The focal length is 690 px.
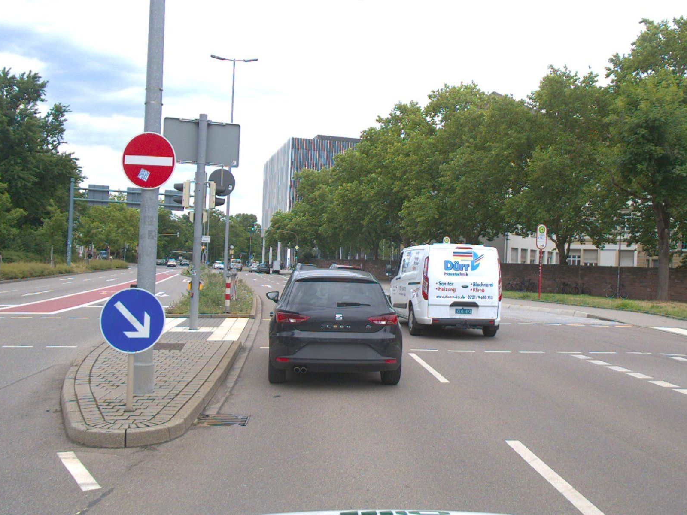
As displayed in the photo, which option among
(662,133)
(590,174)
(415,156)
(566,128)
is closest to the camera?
(662,133)

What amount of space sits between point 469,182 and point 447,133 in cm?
859

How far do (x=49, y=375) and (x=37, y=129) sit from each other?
212 feet

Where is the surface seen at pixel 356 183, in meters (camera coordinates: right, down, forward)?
(1.33, -7.34, 71.88)

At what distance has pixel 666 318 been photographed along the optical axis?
2240 centimetres

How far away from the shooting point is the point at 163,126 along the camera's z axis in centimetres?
1545

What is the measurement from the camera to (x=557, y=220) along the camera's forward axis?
173 ft

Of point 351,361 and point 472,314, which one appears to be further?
point 472,314

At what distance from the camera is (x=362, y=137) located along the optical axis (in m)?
79.2

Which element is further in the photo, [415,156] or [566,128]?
[415,156]

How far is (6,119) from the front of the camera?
68295 mm

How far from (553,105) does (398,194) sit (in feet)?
57.2

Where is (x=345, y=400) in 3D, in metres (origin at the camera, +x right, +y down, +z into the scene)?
(0.02, 1.60, 8.14)

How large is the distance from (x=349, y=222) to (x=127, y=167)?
6636 centimetres

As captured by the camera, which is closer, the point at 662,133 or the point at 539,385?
the point at 539,385

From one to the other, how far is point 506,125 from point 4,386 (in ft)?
163

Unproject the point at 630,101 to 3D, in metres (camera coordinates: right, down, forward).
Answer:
(12.70, -6.59, 30.33)

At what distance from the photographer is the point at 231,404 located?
779 centimetres

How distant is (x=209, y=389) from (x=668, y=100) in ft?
86.2

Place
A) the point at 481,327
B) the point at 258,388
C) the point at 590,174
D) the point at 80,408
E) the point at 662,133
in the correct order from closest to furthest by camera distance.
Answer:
the point at 80,408 < the point at 258,388 < the point at 481,327 < the point at 662,133 < the point at 590,174

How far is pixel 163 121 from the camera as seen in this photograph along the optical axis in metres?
15.4

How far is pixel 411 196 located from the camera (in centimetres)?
6213

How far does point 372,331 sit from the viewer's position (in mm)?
7946
